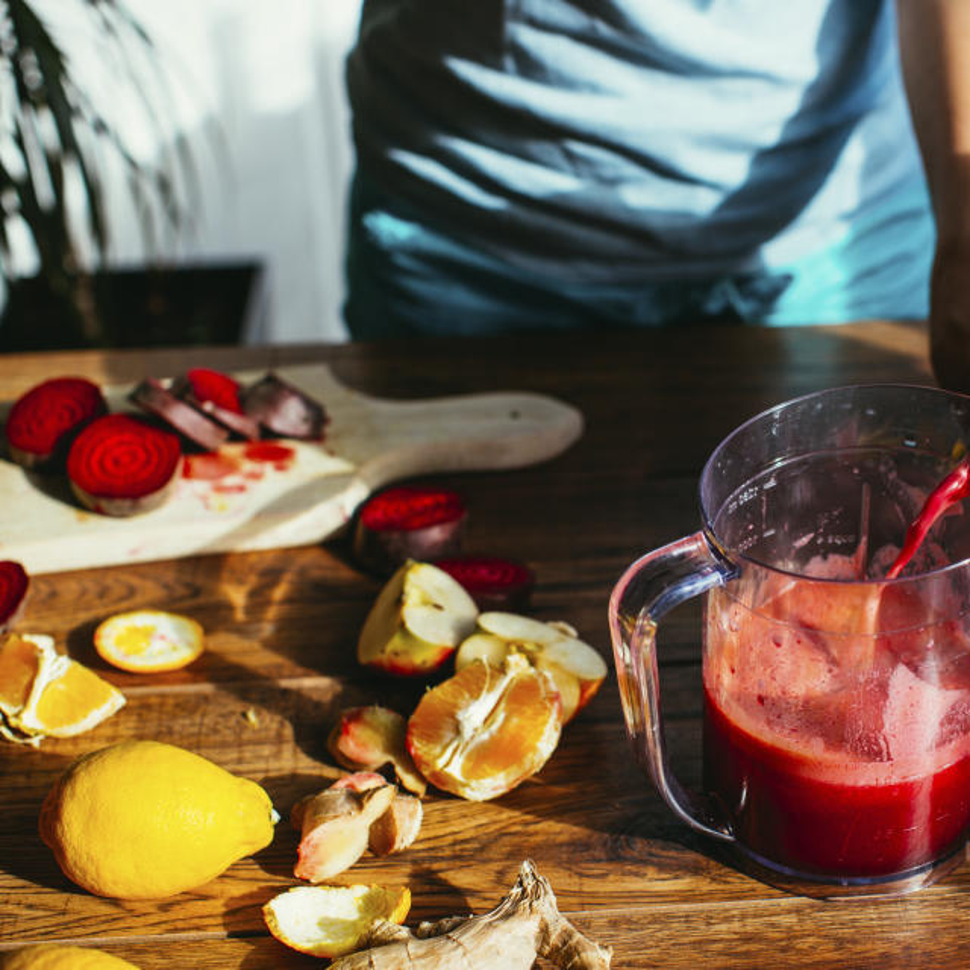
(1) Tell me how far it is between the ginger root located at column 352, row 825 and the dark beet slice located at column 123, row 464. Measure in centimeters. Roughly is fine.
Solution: around 27 cm
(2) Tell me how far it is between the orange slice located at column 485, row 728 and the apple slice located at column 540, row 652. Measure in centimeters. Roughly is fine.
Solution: around 5 cm
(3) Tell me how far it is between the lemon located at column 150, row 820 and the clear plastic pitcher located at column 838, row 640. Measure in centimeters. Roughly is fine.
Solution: around 26 cm
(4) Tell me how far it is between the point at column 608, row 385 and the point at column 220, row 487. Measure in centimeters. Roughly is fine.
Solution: around 22 cm
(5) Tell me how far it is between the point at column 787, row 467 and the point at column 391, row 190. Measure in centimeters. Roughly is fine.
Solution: around 45 cm
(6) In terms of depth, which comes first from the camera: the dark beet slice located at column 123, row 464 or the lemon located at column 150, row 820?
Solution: the lemon
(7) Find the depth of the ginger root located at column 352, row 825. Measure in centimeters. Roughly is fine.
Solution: around 75 cm
